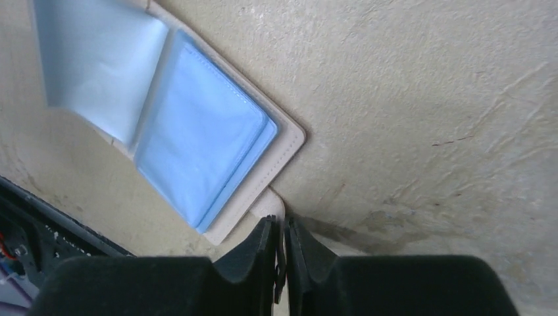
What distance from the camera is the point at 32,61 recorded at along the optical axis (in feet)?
0.701

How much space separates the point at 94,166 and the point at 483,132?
0.257 meters

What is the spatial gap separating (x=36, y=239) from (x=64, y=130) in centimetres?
18.7

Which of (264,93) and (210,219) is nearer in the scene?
(264,93)

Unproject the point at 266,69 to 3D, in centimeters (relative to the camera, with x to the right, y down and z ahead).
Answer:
(-0.8, -4.3, 13.3)

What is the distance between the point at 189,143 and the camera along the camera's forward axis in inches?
6.34

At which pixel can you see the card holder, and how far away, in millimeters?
(197,145), 159 millimeters

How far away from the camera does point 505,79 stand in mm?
96

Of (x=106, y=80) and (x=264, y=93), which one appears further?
(x=106, y=80)

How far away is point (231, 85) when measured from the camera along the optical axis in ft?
0.448

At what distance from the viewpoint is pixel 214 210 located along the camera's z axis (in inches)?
6.75

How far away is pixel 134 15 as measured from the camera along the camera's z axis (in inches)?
5.87

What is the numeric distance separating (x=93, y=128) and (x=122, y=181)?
0.044 m

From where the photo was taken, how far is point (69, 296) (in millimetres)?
30

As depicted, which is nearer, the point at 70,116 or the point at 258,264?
the point at 258,264

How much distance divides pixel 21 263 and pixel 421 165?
0.490 metres

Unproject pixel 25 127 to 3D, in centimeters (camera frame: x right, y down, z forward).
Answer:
(-23.2, -3.1, 25.3)

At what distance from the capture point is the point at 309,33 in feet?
0.390
